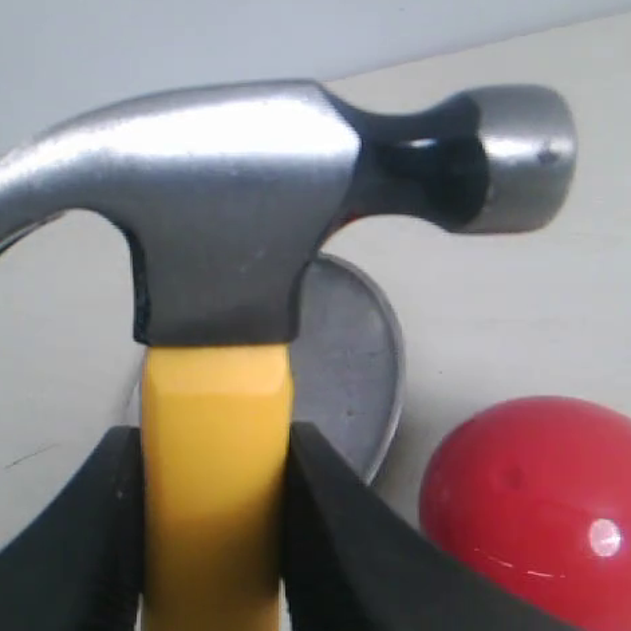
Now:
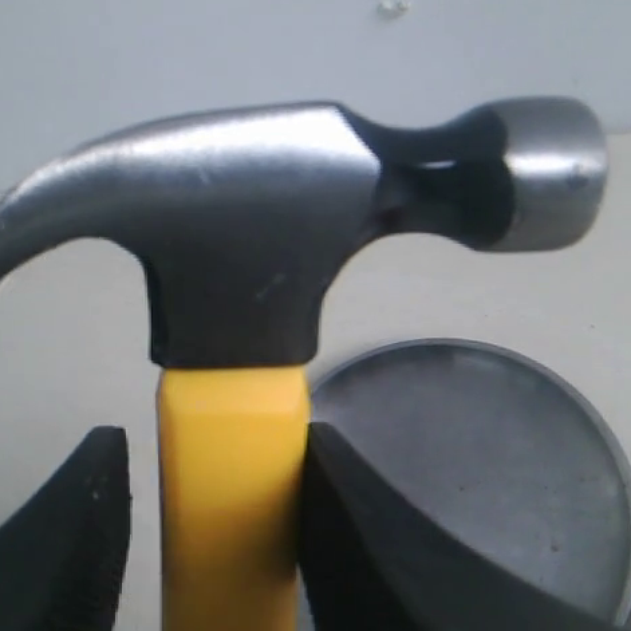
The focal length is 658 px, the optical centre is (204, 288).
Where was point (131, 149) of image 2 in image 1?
moved
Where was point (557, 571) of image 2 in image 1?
[353, 435]
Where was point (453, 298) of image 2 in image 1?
hidden
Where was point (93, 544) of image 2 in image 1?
on the gripper
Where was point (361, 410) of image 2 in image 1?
hidden
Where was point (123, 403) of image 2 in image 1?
[49, 347]
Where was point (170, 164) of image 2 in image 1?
moved
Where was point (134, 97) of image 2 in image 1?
[43, 65]
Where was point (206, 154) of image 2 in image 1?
moved
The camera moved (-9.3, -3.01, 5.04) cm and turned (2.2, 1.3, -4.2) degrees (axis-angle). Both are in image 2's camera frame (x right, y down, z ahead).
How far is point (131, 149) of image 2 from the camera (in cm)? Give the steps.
Same point in image 1: it moved, so can't triangulate
Estimated depth ≈ 8.5 cm
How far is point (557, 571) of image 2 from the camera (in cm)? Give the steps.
Same point in image 1: (353, 435)
Lens distortion: small
Without the rotation = (353, 435) rotated by (-2.2, -1.3, 4.2) degrees = (327, 471)
Parallax in x = 327 - 557 = -230 px
Pixels from centre = 327 - 204 = 123 px
Depth = (focal length × move right - pixels from centre × move ahead) / parallax = (658 × (-9.3) - 123 × 5.04) / (-230) = (-6119.4 - 619.92) / (-230) = -6739.32 / (-230) = 29.3 cm
